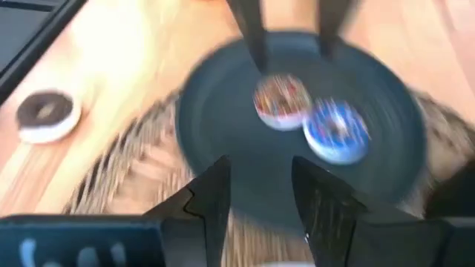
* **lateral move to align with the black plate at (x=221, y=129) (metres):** left 0.024
